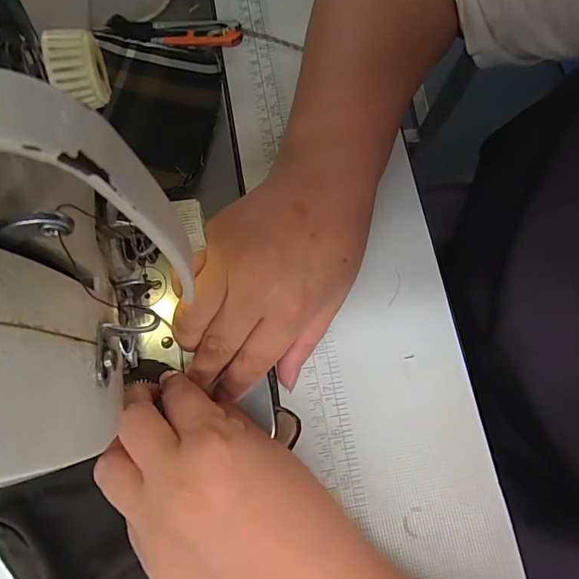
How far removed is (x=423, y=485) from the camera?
267mm

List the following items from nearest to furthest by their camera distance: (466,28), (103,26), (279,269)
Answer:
(279,269), (466,28), (103,26)

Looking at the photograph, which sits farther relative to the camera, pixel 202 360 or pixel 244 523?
pixel 202 360

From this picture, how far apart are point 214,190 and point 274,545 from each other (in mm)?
214

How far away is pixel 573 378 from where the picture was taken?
0.25 metres

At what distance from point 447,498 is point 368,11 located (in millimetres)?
290

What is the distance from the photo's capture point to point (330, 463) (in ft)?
0.88

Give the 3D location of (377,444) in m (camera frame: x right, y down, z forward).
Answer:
(0.052, 0.093, 0.271)

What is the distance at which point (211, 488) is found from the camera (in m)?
0.18

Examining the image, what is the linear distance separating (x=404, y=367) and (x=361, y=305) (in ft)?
0.15

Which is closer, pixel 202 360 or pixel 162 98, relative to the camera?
pixel 202 360

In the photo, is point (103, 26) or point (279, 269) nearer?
point (279, 269)

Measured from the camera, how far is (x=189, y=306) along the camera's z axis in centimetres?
22.7

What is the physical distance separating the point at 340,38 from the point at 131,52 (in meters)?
0.16

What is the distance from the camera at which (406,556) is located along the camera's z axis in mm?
255

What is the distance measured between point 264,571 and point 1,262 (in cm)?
16.5

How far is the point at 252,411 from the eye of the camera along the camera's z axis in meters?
0.27

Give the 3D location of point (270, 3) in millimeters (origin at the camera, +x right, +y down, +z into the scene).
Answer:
(-15, -224, 342)

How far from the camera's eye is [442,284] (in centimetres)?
29.4

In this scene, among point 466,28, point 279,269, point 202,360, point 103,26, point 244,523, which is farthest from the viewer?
point 103,26

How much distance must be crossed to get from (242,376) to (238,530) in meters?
0.08

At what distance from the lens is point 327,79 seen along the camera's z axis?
0.871ft

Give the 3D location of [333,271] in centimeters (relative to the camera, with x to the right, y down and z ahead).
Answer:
(2.2, -0.9, 23.2)
